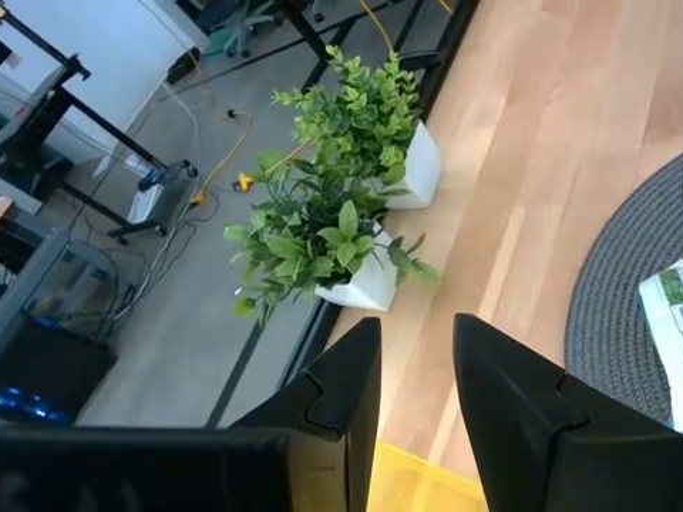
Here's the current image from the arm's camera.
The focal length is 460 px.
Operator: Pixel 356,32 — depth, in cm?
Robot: about 282.1 centimeters
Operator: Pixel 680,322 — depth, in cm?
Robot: about 25.5 centimeters
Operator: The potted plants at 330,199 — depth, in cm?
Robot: about 38.5 centimeters
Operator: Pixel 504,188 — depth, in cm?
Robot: about 42.5 centimeters
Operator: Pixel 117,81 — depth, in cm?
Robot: about 396.6 centimeters
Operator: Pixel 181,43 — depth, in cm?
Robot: about 416.2 centimeters
